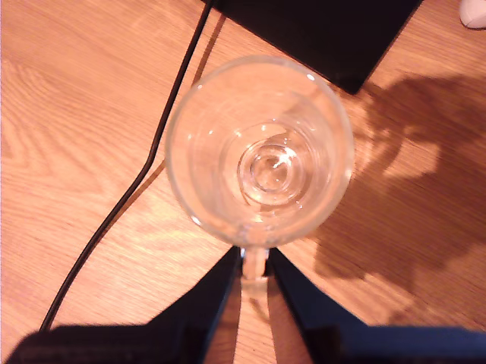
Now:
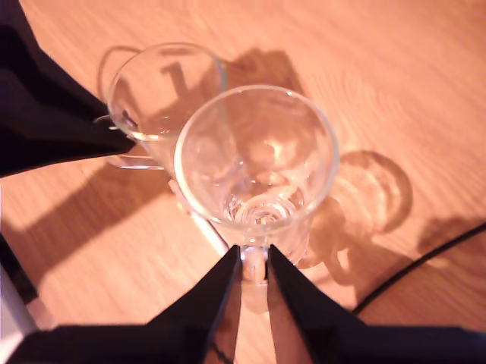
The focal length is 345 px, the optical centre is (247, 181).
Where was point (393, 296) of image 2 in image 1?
[79, 277]
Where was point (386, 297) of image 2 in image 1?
[73, 280]
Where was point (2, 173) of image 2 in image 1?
out of view
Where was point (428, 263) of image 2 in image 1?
[102, 234]
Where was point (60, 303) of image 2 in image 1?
out of view
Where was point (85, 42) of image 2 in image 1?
out of view
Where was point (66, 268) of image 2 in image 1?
out of view
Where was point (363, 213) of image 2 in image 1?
[34, 203]
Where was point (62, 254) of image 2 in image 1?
out of view
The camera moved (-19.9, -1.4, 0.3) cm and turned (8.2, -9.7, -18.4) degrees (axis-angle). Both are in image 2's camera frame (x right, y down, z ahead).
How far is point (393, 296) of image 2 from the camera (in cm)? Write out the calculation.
In image 1: (79, 277)
Lens distortion: small
With the camera's turn undone = (79, 277) rotated by (-8.2, 9.7, 18.4) degrees = (113, 275)
Shift in x = 113 - 393 = -280 px
Pixels from centre = 113 - 247 = -134 px
Depth = (focal length × move right - pixels from centre × move ahead) / shift = (345 × (-19.9) - (-134) × 0.3) / (-280) = (-6865.5 - (-40.2)) / (-280) = -6825.3 / (-280) = 24.4 cm
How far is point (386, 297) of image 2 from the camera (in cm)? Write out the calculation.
In image 1: (73, 280)
Lens distortion: small
With the camera's turn undone = (73, 280) rotated by (-8.2, 9.7, 18.4) degrees = (107, 275)
Shift in x = 107 - 386 = -279 px
Pixels from centre = 107 - 247 = -140 px
Depth = (focal length × move right - pixels from centre × move ahead) / shift = (345 × (-19.9) - (-140) × 0.3) / (-279) = (-6865.5 - (-42)) / (-279) = -6823.5 / (-279) = 24.5 cm
